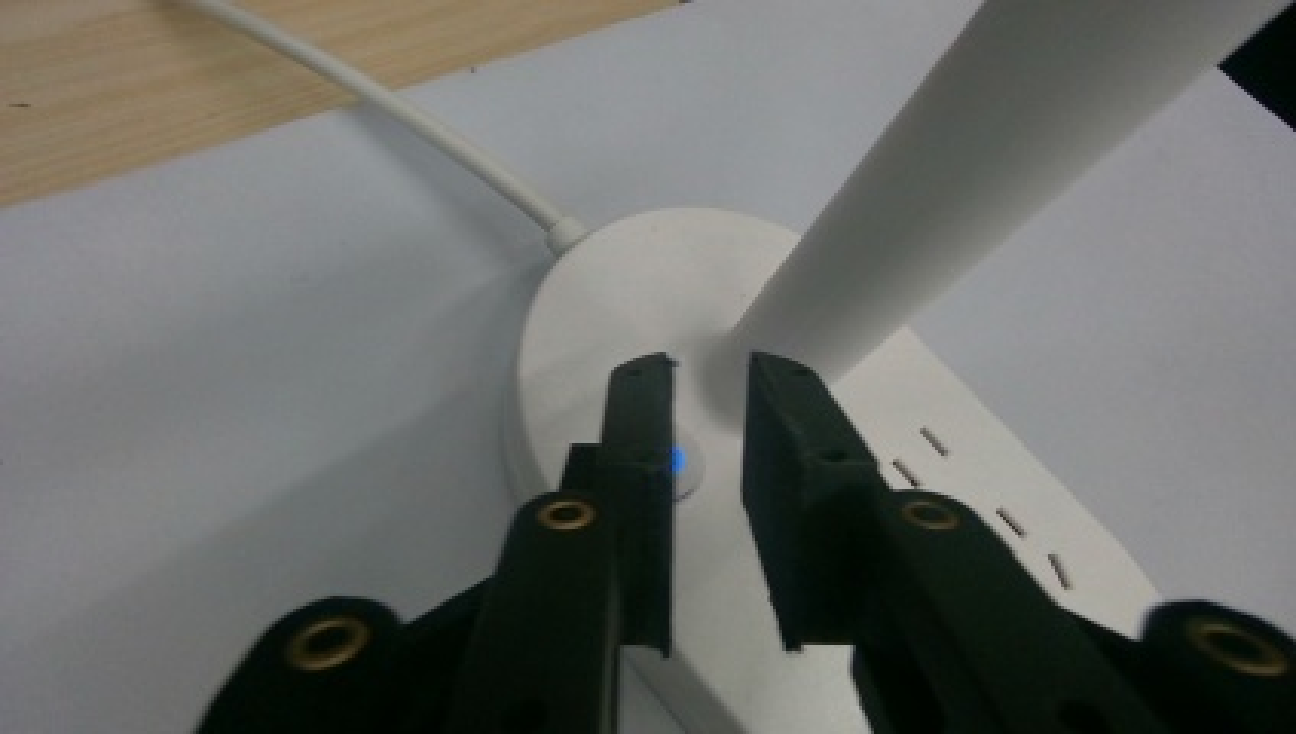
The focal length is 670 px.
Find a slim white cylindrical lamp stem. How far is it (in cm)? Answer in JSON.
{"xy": [1059, 68], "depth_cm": 6.6}
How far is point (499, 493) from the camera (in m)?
0.150
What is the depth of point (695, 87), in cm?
23.2
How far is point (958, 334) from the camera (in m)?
0.214
